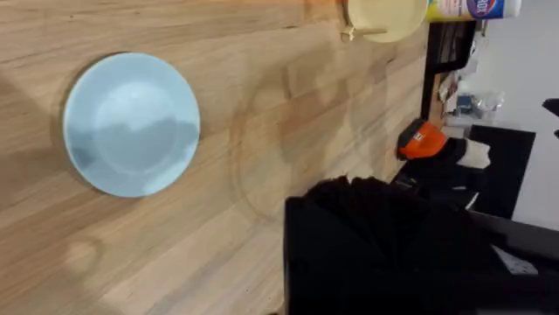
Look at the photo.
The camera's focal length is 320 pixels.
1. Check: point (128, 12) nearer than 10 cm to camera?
No
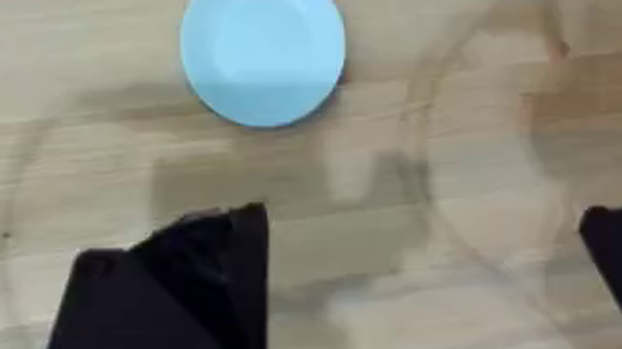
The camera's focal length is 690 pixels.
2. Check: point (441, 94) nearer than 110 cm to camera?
Yes
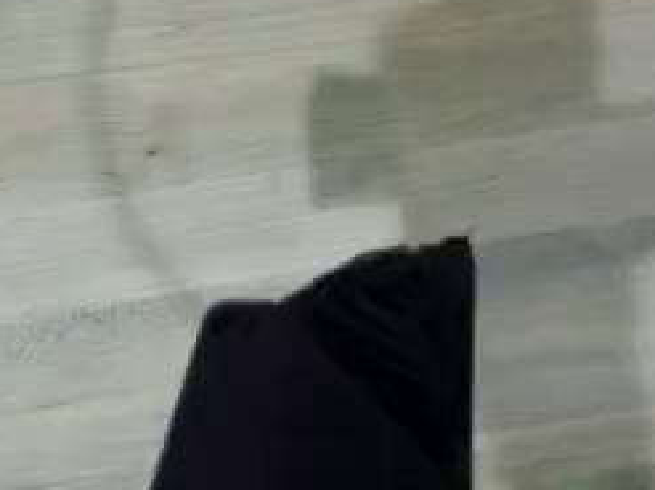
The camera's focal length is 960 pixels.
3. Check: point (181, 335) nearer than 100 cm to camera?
Yes
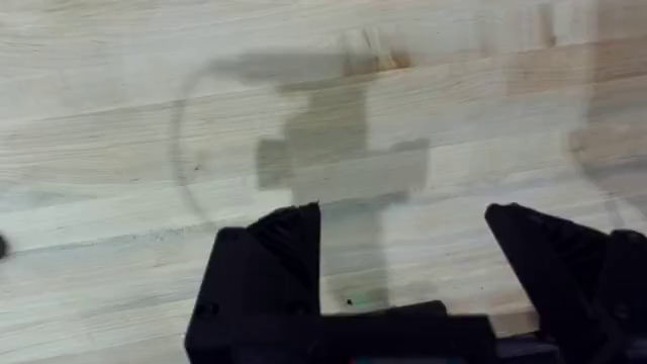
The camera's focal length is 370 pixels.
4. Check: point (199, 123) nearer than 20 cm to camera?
No
